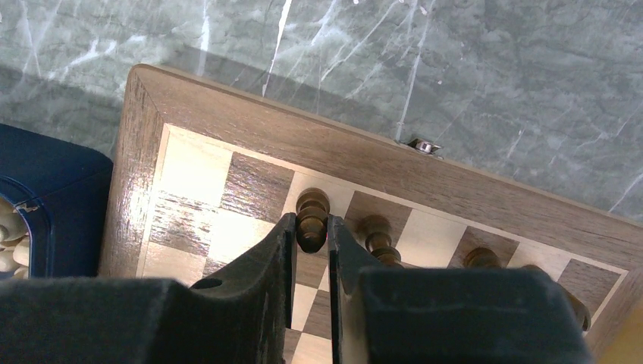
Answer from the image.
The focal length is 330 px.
Is the surface at (221, 148) at less than 10 cm from the camera? Reply YES or NO.
NO
distance from the surface at (221, 148) to the surface at (359, 180)? Reply in plain English.
The actual distance between the surface at (221, 148) and the surface at (359, 180) is close to 6.8 cm.
Where along the depth axis is the surface at (202, 149), counting from the camera? Reply in plain English.
Measured from the camera, the surface at (202, 149) is 15.6 cm away.
